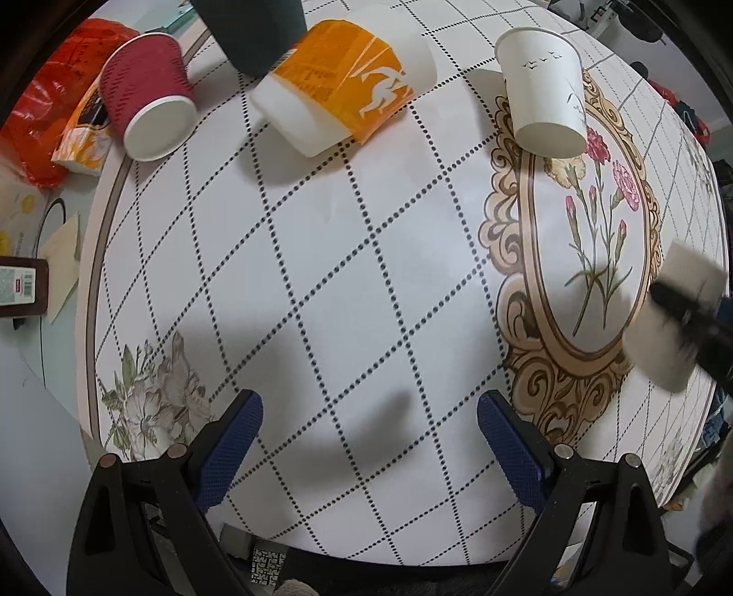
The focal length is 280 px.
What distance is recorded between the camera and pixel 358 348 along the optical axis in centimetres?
16.3

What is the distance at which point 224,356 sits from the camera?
0.164 metres

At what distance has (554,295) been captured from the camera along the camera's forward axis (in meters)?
0.160

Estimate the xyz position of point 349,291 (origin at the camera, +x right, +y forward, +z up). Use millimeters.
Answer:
(-11, 162, 10)

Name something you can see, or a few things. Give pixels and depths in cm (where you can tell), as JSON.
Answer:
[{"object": "dark cup", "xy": [252, 32]}, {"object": "orange-and-white cup", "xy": [344, 82], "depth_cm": 9.8}, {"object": "red ribbed cup", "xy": [146, 96]}, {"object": "round patterned table", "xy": [320, 274], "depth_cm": 16.1}]

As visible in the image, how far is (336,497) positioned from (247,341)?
0.410 feet

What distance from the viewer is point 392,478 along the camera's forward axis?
6.51 inches

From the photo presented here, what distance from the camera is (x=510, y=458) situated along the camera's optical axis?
3.03 inches

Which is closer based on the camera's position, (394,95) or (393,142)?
(394,95)

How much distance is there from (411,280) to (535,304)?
0.086 m

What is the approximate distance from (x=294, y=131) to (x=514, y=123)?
136mm

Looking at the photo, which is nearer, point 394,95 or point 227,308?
point 394,95

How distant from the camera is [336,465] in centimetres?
16.6

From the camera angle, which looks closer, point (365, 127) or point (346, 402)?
point (365, 127)

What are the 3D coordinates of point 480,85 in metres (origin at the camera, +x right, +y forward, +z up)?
(0.087, 0.153, 0.174)

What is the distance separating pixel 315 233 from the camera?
6.31 inches

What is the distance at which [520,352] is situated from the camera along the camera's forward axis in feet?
0.532

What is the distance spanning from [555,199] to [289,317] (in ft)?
0.652
